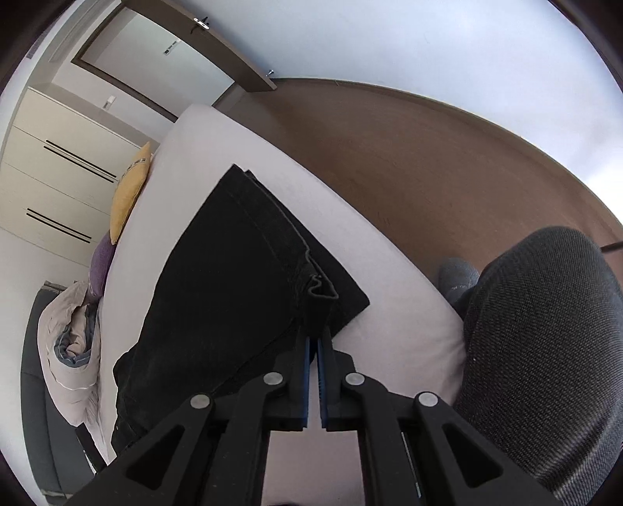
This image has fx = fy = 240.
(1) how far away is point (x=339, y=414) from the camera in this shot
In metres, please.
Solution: About 0.068 m.
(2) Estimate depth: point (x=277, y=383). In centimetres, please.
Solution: About 7.8 cm.
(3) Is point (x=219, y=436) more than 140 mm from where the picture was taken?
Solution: No.
